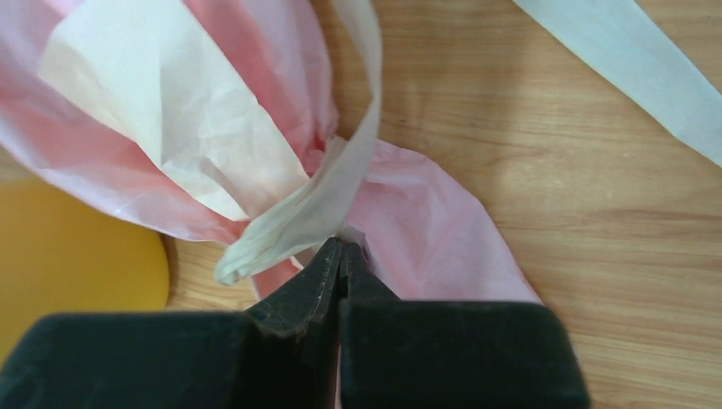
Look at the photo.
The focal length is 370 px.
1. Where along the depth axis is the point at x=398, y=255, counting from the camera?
About 0.17 m.
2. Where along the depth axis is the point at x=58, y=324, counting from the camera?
About 0.03 m.
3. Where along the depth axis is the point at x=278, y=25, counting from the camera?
About 0.13 m.
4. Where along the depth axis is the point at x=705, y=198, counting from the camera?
About 0.14 m.
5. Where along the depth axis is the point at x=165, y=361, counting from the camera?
About 0.03 m.
